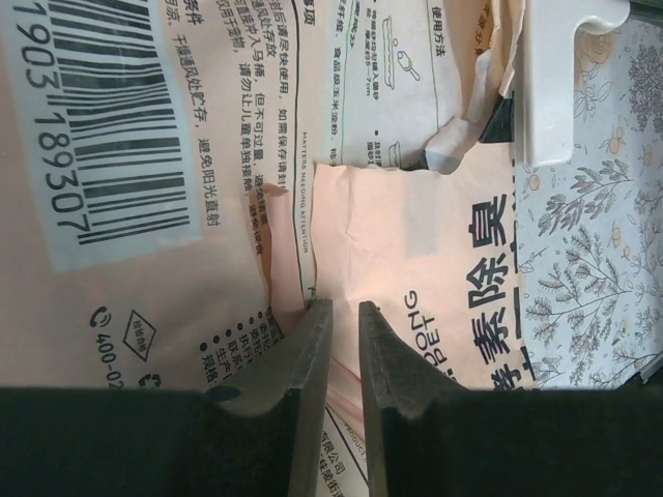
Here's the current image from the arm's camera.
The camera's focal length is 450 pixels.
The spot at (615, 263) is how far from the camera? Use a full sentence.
Seen from the camera, the spot at (615, 263) lies at a depth of 301 mm.
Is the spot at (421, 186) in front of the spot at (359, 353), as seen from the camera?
No
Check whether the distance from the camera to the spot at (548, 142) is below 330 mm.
Yes
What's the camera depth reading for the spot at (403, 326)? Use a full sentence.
The estimated depth of the spot at (403, 326) from the camera is 170 mm.
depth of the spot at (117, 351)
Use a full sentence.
In this image, the depth of the spot at (117, 351) is roughly 97 mm.
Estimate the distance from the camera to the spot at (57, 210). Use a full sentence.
The z-distance from the camera to the spot at (57, 210) is 89 mm.
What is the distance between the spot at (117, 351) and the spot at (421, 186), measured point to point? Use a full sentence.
A straight line from the spot at (117, 351) to the spot at (421, 186) would be 112 mm long.
